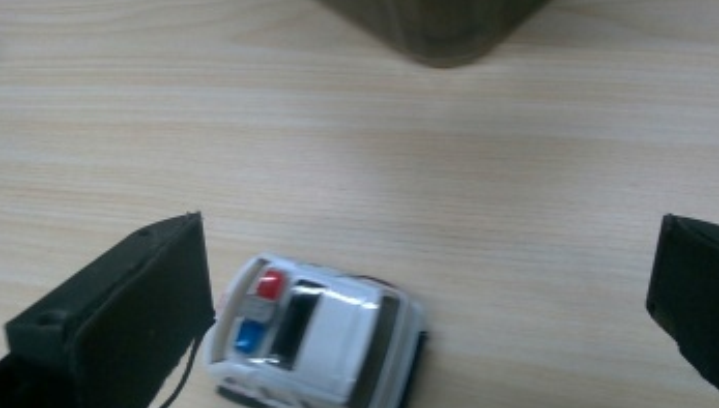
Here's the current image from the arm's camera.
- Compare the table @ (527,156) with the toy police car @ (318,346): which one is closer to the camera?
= toy police car
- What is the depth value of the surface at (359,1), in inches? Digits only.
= 7.5
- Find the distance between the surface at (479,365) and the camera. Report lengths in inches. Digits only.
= 5.1
